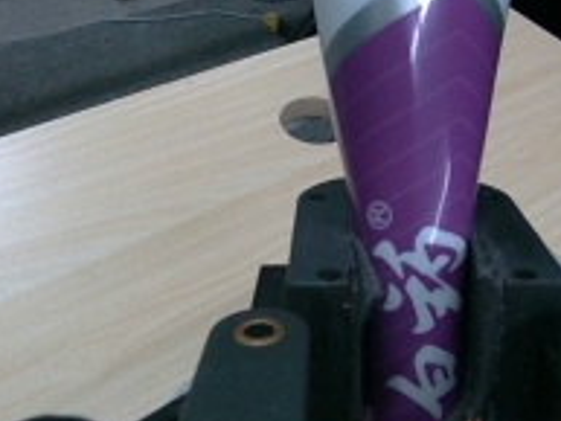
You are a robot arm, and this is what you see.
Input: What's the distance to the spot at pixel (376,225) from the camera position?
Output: Roughly 87 mm.
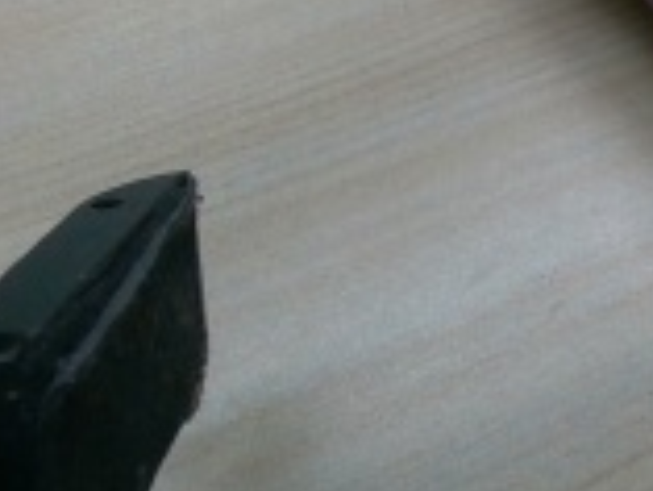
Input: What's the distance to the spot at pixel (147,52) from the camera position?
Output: Roughly 154 mm.
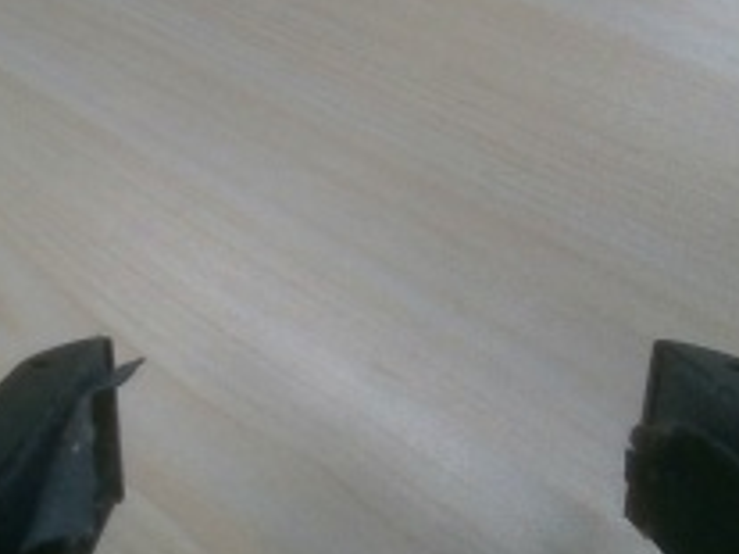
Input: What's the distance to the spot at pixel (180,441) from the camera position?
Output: Roughly 139 mm.
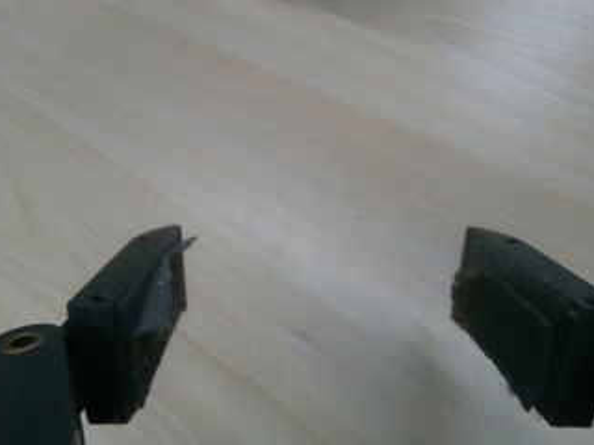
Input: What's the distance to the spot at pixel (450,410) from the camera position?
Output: Roughly 121 mm.
